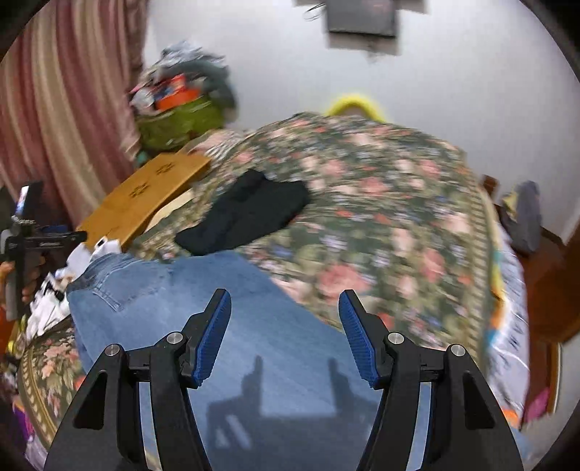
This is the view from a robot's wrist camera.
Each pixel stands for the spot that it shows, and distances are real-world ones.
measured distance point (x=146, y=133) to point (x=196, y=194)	1.394 m
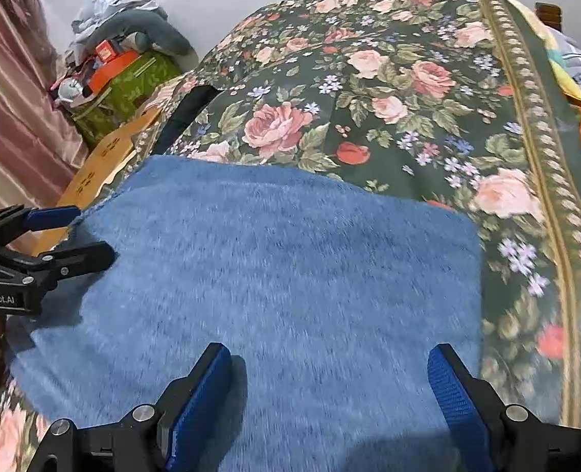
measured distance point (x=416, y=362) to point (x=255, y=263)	0.085 m
